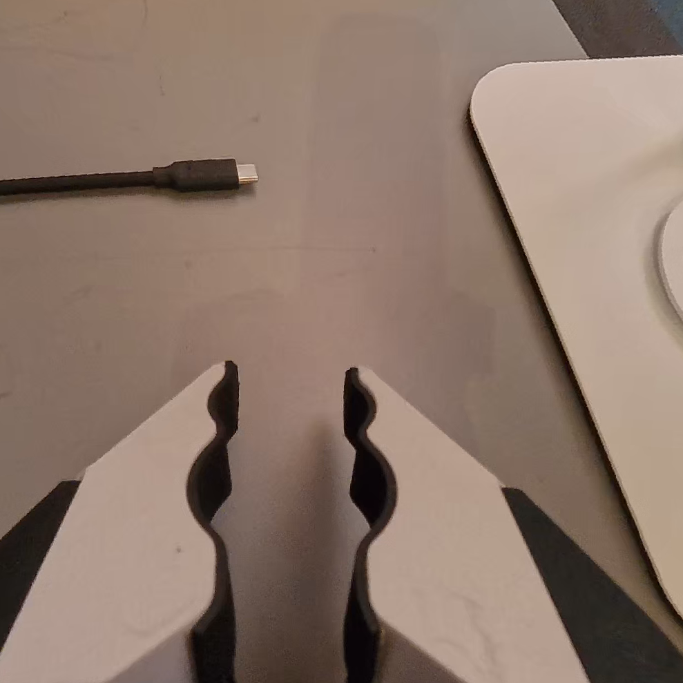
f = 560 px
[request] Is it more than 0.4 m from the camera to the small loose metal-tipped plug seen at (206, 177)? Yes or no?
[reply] No
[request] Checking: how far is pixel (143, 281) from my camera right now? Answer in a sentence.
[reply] The range from the camera to pixel (143, 281) is 17.6 cm.
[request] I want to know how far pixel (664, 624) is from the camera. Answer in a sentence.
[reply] The z-distance from the camera to pixel (664, 624) is 15.6 cm.
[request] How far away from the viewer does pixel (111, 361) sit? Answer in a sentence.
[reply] From where the picture was taken, pixel (111, 361) is about 16.1 cm away.
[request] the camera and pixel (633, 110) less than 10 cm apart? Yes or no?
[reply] No
